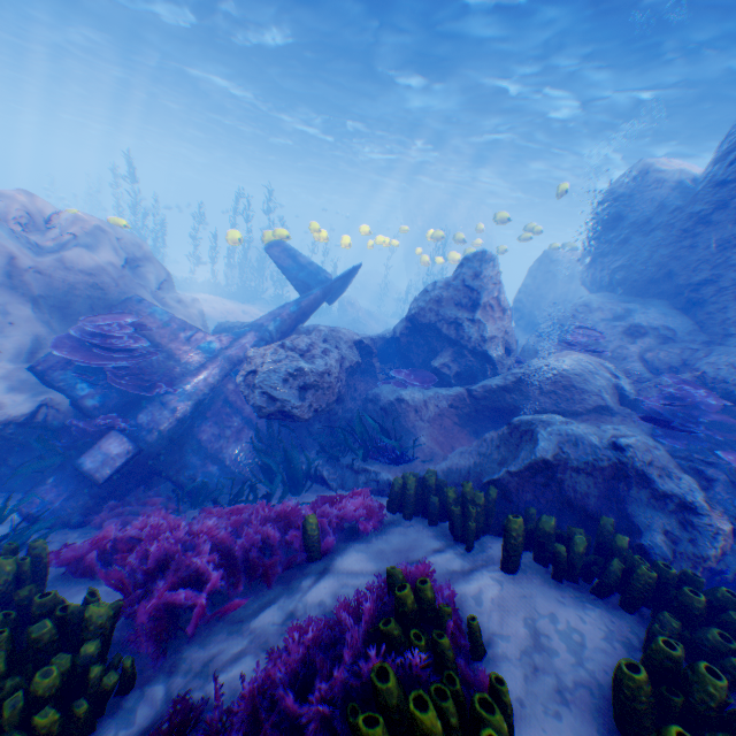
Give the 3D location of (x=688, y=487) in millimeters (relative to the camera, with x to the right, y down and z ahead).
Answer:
(3828, 1423, 4398)

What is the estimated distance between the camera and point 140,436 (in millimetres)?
6973

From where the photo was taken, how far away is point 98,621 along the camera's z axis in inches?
111

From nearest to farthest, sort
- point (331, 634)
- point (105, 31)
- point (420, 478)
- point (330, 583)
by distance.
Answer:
point (331, 634)
point (330, 583)
point (420, 478)
point (105, 31)

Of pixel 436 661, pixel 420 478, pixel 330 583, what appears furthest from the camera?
pixel 420 478

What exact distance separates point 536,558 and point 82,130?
59138mm

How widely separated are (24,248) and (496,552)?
1050cm

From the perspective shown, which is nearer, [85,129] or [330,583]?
[330,583]

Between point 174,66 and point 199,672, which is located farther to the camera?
point 174,66

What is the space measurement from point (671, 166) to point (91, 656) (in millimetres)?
14931

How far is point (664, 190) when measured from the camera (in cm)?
929

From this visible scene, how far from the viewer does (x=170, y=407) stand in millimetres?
7422

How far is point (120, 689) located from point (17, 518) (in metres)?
5.41

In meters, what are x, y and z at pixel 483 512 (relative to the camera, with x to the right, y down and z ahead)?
(1.46, 1.82, 4.64)

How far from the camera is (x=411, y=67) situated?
1593 centimetres

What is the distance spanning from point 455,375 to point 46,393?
27.6 ft

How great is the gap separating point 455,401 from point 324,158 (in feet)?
107

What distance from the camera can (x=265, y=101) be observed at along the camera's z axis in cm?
2298

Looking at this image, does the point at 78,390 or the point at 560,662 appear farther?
the point at 78,390

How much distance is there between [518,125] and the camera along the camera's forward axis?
19453 millimetres

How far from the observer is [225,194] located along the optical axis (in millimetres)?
77812

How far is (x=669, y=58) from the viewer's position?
12320mm

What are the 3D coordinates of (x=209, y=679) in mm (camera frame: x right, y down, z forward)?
(-1247, 2453, 2902)
